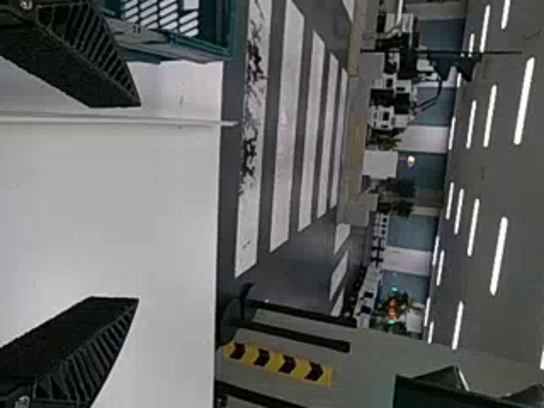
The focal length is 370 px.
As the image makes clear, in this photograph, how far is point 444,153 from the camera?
12958mm

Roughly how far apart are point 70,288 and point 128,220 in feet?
0.384

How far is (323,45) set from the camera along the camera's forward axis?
14.562 ft

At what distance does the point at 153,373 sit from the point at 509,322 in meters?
5.731

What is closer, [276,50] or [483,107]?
[276,50]

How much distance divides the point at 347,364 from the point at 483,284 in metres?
5.179

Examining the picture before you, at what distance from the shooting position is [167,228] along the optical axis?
1.979 ft

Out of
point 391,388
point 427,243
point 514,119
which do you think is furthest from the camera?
point 427,243

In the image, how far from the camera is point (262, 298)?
338.6cm

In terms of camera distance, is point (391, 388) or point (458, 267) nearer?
point (391, 388)

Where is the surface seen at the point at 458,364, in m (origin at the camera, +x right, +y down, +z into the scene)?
(1.349, 1.168, 2.665)

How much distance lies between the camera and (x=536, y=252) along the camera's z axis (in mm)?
4355

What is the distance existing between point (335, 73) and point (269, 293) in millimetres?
3333

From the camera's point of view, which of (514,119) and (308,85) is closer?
(308,85)

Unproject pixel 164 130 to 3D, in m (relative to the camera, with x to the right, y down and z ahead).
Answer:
(-0.167, -0.114, 0.567)

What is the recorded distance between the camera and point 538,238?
172.03 inches

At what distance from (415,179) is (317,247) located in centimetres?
930.8

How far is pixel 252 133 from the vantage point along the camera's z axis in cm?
275.7

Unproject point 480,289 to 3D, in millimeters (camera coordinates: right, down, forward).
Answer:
(3794, 1569, 6706)

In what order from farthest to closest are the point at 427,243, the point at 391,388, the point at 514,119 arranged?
1. the point at 427,243
2. the point at 514,119
3. the point at 391,388

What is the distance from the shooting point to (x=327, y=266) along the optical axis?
640.4 cm

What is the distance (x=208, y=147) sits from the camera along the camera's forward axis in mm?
690

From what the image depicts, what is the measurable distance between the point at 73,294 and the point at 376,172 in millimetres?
8760
